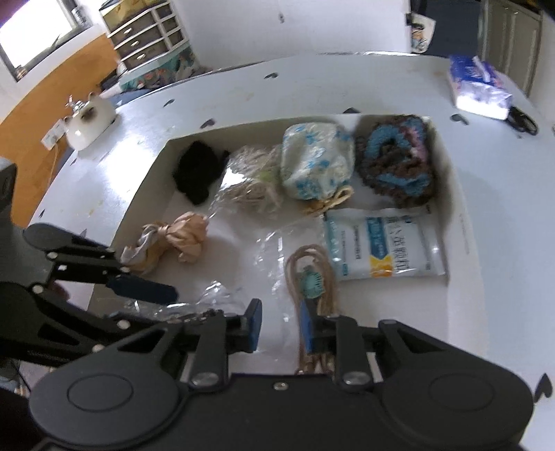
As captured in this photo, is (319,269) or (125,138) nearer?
(319,269)

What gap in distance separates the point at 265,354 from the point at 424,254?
149mm

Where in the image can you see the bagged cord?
(312, 277)

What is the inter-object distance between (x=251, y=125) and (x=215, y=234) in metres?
0.128

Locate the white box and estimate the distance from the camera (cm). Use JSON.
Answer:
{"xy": [155, 168], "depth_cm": 28.3}

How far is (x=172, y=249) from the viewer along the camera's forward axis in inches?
10.26

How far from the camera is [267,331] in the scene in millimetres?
193

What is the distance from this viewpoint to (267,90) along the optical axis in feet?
1.335

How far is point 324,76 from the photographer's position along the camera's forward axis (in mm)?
391

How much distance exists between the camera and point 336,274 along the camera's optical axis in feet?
0.636

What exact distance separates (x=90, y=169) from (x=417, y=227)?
647 millimetres

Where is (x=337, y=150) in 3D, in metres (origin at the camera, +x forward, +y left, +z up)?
(0.208, -0.046, 0.078)

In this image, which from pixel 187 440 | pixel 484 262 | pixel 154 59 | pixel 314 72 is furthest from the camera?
pixel 154 59

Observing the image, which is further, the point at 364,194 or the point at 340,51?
the point at 340,51

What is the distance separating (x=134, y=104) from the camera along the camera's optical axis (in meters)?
0.603

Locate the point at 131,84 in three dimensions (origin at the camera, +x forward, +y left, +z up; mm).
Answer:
(1024, 819, 843)

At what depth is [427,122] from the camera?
211mm

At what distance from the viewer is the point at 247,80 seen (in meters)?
0.453

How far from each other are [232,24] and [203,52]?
0.262 m
